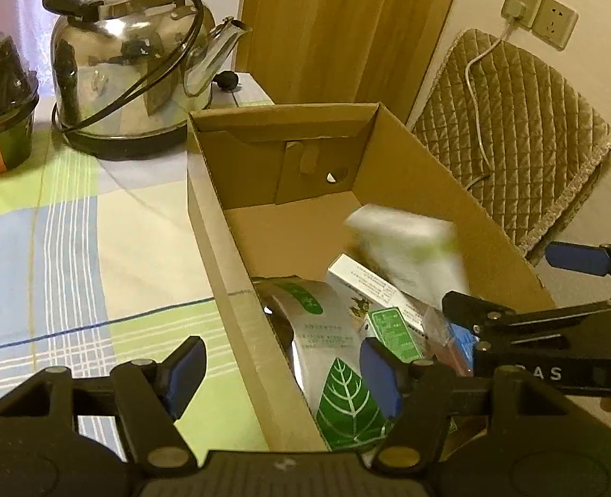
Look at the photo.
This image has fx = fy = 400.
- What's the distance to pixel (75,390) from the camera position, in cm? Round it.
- About 8 cm.
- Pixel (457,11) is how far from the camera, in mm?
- About 744 mm.
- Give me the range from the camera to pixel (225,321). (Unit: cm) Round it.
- About 32 cm.
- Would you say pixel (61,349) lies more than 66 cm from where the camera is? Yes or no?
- No.
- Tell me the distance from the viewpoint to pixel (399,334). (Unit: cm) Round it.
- About 30 cm.
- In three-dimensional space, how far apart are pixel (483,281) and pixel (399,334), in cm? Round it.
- About 9 cm.
